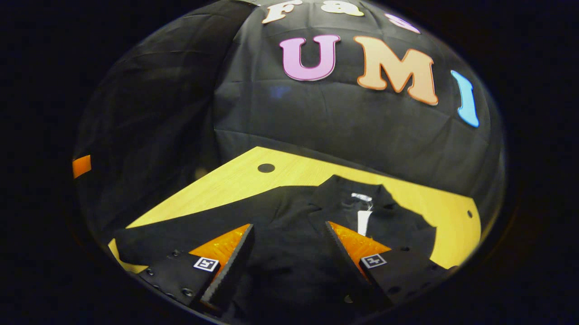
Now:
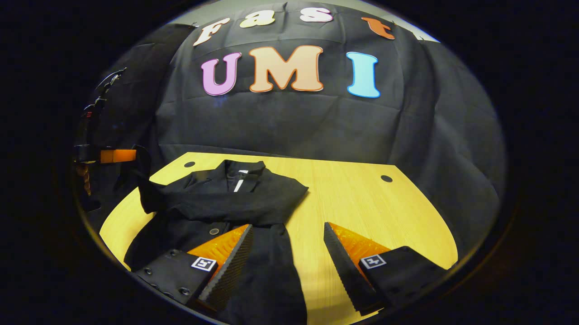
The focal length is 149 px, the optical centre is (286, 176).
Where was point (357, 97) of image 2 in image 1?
[463, 122]
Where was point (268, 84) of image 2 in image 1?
[382, 81]
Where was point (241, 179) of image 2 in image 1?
[363, 211]
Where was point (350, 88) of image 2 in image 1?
[459, 111]
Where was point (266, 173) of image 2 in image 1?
[396, 206]
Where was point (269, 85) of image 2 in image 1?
[383, 83]
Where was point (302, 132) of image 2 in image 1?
[411, 150]
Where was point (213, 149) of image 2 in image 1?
[290, 147]
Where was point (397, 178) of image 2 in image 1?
[474, 214]
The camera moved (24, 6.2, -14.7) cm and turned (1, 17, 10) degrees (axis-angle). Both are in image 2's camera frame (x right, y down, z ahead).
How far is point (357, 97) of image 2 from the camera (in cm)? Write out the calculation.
In image 1: (463, 122)
Lens distortion: too large to triangulate
Estimated depth ≈ 54.9 cm
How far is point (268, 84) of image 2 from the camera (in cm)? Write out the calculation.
In image 1: (382, 81)
Lens distortion: too large to triangulate
Estimated depth ≈ 60.3 cm
